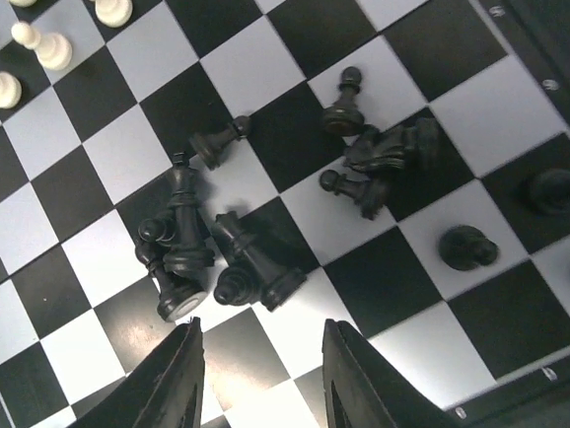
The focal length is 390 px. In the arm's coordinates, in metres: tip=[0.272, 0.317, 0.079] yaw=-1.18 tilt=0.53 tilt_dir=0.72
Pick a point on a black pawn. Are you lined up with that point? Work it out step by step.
Black pawn: at (464, 247)
Where the gripper would land: (283, 309)
Error right in the image ≈ 0.059 m
Error up in the image ≈ 0.022 m
Image right, in the arm's axes = (cos(yaw), sin(yaw)) = (cos(-1.18), sin(-1.18)) = (0.381, -0.925)
Image up, in the arm's axes = (-sin(yaw), cos(yaw)) = (0.925, 0.381)
Move = error right × image right + error up × image up = 0.059 × (0.381, -0.925) + 0.022 × (0.925, 0.381) = (0.043, -0.046) m
New position = tip + move = (0.272, 0.317) + (0.043, -0.046) = (0.315, 0.271) m
Length of the move = √(0.043² + (-0.046)²) = 0.063 m
Lined up (within 0.02 m)? 0.063 ≥ 0.02, so no
